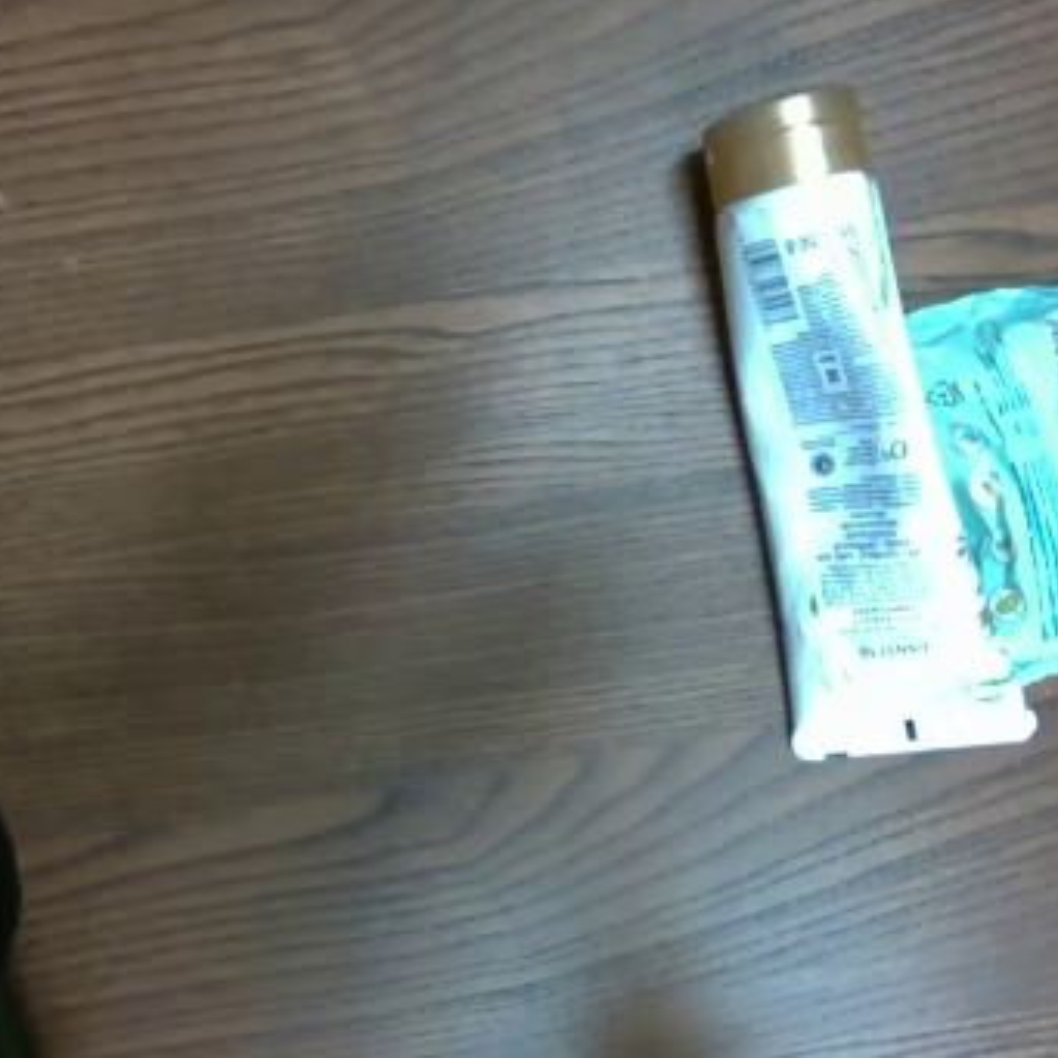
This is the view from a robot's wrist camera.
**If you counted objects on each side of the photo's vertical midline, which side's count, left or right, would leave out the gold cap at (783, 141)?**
left

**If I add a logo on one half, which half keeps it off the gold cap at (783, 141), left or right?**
left

